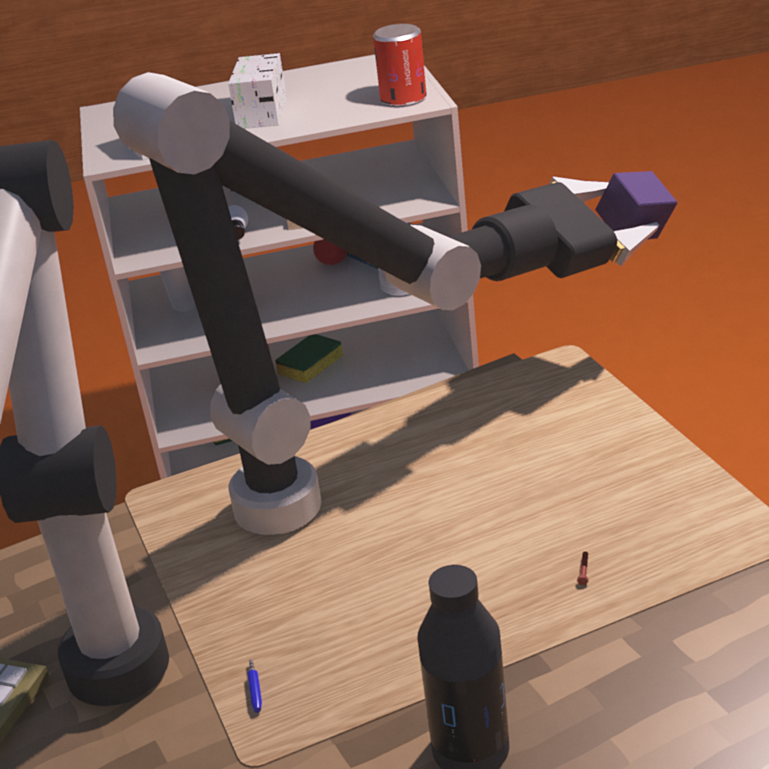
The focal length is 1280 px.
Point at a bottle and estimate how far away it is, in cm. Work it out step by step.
Location: (463, 674)
Opposite edges: (421, 671), (502, 663)
Apparent size = sqrt((502 - 421)^2 + (671 - 663)^2) = 81 px
True size ≈ 5.1 cm
Distance = focal length * true size / apparent size = 1280 * 5.1 / 81 = 80.6 cm
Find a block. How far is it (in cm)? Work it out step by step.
Location: (635, 202)
Opposite edges: (606, 187), (668, 220)
Apparent size = sqrt((668 - 606)^2 + (220 - 187)^2) = 70 px
True size ≈ 6.8 cm
Distance = focal length * true size / apparent size = 1280 * 6.8 / 70 = 124.3 cm
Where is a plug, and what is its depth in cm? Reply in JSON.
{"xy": [254, 687], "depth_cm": 91.8}
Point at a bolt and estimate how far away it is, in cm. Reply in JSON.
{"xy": [584, 568], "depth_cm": 98.8}
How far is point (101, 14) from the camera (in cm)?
387.5
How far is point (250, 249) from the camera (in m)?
2.018
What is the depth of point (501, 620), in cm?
95.9
